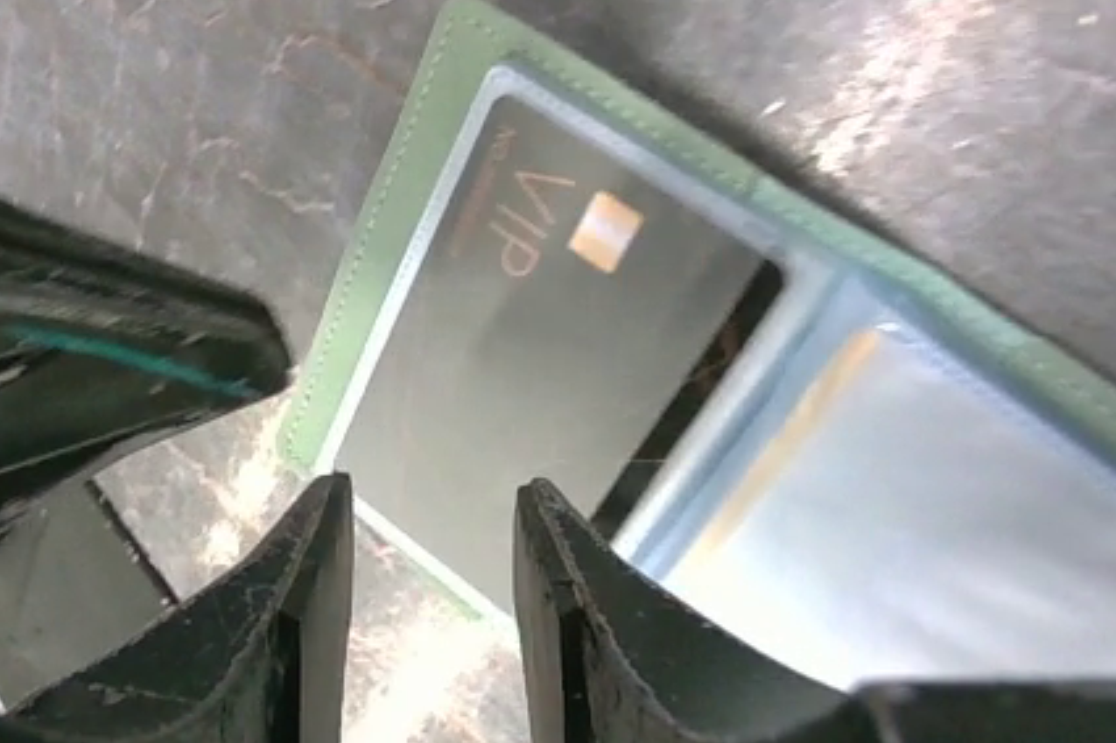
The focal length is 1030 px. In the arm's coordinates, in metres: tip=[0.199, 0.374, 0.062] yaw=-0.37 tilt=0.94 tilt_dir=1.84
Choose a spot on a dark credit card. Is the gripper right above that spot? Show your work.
Dark credit card: at (573, 290)
Going straight down, the gripper lands at: (604, 436)
Gap right in the image ≈ -0.006 m
Gap up in the image ≈ 0.027 m
Image right, in the arm's axes = (cos(yaw), sin(yaw)) = (cos(-0.37), sin(-0.37)) = (0.932, -0.362)
Image up, in the arm's axes = (-sin(yaw), cos(yaw)) = (0.362, 0.932)
Move = gap right * image right + gap up * image up = -0.006 * (0.932, -0.362) + 0.027 * (0.362, 0.932) = (0.004, 0.027) m
Target = tip + move = (0.199, 0.374) + (0.004, 0.027) = (0.203, 0.401) m
Distance to move = sqrt(0.004^2 + 0.027^2) = 0.027 m
Lined up (within 0.02 m)? 0.027 >= 0.02, so no
